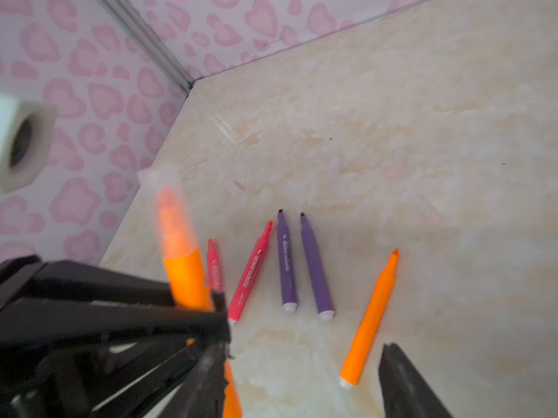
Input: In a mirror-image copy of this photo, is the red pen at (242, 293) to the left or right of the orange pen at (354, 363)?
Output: right
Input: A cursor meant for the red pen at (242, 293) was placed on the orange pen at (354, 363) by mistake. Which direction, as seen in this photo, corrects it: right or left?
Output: left
